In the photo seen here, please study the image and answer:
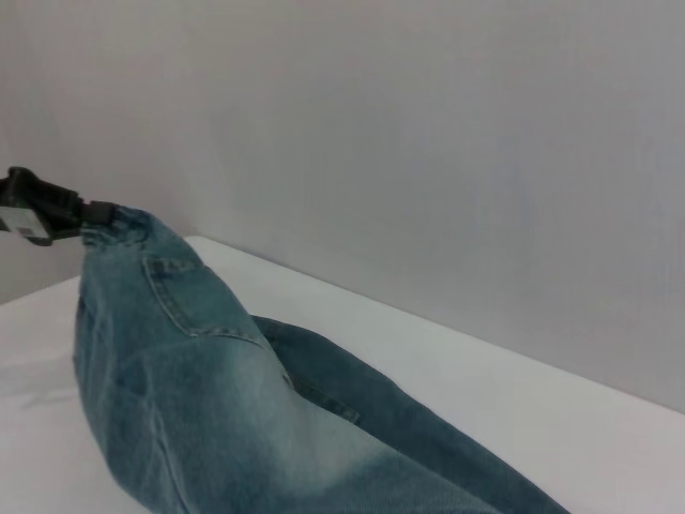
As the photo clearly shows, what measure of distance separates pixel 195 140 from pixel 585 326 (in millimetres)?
528

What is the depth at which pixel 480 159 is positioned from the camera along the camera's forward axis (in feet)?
1.67

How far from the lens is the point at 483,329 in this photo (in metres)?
0.59

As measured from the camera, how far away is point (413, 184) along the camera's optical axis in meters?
0.57

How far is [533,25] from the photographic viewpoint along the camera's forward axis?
1.420 ft

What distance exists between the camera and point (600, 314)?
493 mm

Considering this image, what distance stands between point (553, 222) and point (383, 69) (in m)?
0.19

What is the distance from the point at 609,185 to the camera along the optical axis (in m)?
0.44

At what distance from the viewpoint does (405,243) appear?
2.020ft

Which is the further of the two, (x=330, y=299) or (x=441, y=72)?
(x=330, y=299)

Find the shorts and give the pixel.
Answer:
(215, 407)

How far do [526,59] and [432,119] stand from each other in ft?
0.32

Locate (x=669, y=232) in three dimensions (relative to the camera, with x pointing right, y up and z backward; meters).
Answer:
(0.209, 0.017, -0.428)

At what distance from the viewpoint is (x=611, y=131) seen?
16.76 inches

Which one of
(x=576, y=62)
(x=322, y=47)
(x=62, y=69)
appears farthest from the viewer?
(x=62, y=69)

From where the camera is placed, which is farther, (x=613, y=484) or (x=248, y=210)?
(x=248, y=210)

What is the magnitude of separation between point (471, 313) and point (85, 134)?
0.77 meters

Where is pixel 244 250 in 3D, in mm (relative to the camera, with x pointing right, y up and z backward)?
(-139, 11, -856)
